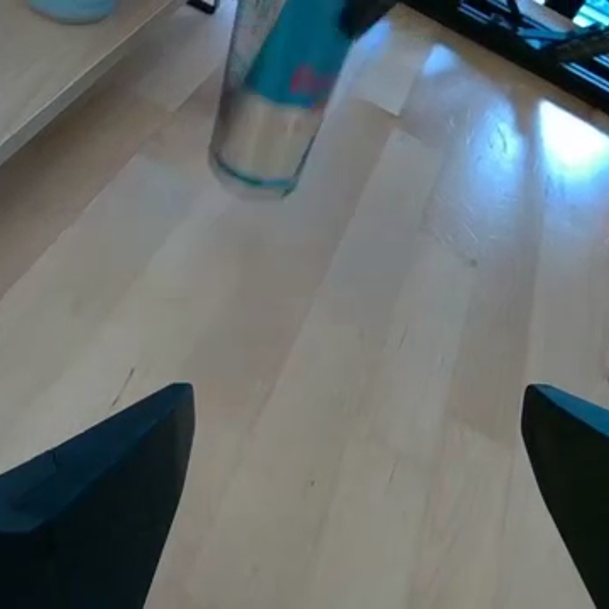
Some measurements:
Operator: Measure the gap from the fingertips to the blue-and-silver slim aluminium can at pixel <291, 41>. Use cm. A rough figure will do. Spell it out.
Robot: Eighteen centimetres.
